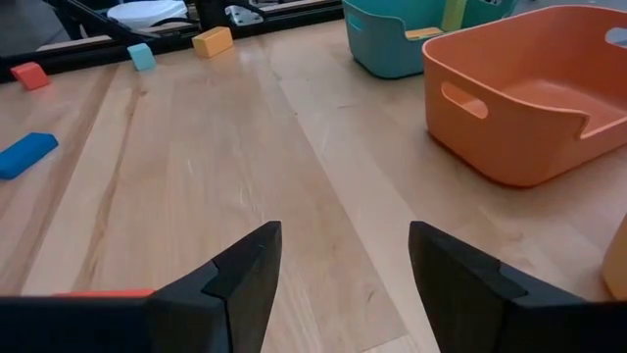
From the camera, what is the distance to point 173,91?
0.435 metres

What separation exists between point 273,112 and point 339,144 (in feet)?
0.332

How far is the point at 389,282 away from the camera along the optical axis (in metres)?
0.200

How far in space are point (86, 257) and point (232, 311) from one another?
23.3 cm

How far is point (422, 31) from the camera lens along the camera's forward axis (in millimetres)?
440

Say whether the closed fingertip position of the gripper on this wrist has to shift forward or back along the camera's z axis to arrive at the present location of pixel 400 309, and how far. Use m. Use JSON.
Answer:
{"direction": "forward", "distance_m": 0.078}

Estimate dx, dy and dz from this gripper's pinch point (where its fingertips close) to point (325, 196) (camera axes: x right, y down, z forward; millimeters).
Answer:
(-2, -4, 152)

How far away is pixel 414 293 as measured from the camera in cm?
19.3

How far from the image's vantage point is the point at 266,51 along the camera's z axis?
1.692 ft

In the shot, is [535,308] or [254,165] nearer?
[535,308]

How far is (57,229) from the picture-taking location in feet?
0.848

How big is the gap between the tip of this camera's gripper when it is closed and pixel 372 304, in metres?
0.102

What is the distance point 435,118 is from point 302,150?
0.412ft

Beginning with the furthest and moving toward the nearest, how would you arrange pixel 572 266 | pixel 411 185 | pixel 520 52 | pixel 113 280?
pixel 520 52 > pixel 411 185 > pixel 113 280 > pixel 572 266

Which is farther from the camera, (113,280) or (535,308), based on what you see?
(113,280)

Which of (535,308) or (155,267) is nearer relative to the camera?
(535,308)

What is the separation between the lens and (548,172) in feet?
0.752

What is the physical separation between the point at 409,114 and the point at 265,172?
167 mm

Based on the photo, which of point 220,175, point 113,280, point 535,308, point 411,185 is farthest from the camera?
point 220,175

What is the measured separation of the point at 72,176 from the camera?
0.310 metres

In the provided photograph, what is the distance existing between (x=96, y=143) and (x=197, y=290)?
0.371 m

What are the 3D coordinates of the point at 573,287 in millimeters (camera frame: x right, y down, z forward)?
(153, 65, 186)

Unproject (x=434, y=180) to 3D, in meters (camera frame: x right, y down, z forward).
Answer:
(0.099, 0.002, 0.264)

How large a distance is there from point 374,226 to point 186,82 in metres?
0.361

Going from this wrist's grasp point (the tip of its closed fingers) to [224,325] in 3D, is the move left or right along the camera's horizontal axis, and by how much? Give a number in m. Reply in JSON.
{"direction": "left", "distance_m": 0.028}

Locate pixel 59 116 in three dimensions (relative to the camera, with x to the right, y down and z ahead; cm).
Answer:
(-33.2, -8.1, 40.8)

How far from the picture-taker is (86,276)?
223 millimetres
